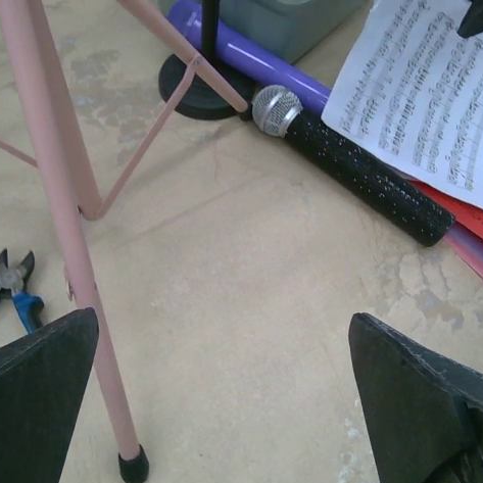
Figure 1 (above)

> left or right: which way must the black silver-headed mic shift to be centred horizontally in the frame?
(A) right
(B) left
(B) left
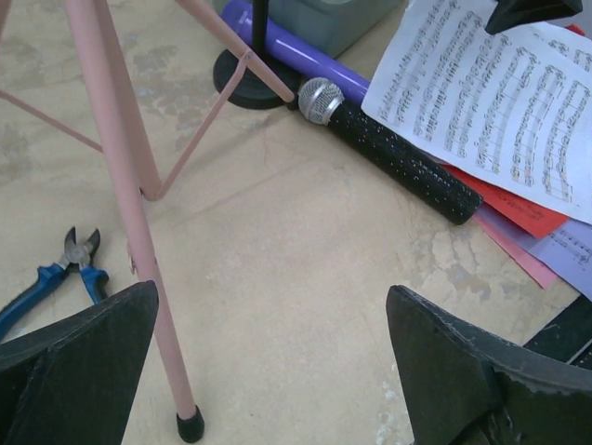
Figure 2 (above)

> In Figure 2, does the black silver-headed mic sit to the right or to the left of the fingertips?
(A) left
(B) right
(B) right
